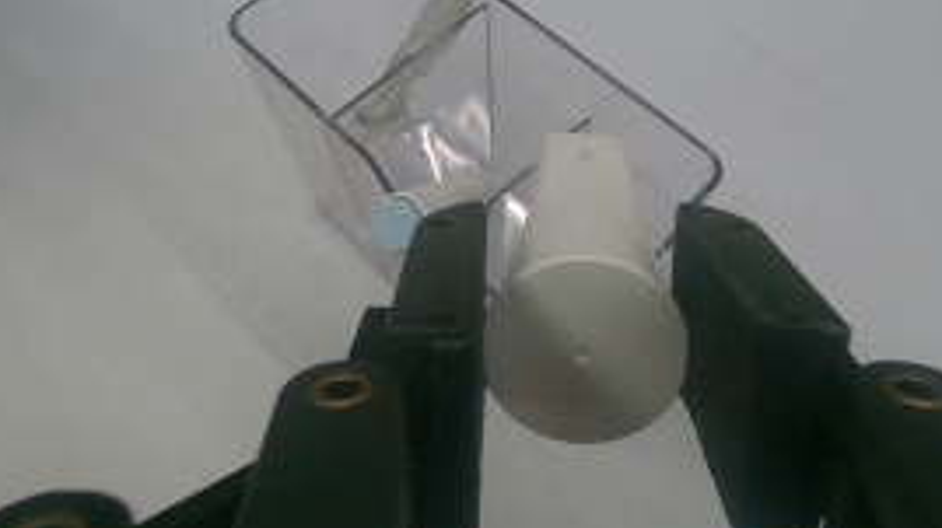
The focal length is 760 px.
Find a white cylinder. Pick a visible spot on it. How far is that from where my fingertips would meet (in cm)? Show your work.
Where the fingertips would meet: at (557, 261), depth ≈ 11.2 cm
White cylinder: at (586, 333), depth ≈ 8.0 cm
Ahead = object depth − fingertip depth = 8.0 − 11.2 = -3.2 cm
Right of the fingertips ≈ 0.1 cm
Down from the fingertips ≈ 0.6 cm
Total distance = √(ahead² + right² + down²) = √((-3.2)² + 0.1² + 0.6²) = 3.3 cm
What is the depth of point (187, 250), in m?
0.288
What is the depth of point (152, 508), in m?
0.243
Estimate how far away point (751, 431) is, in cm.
7.2
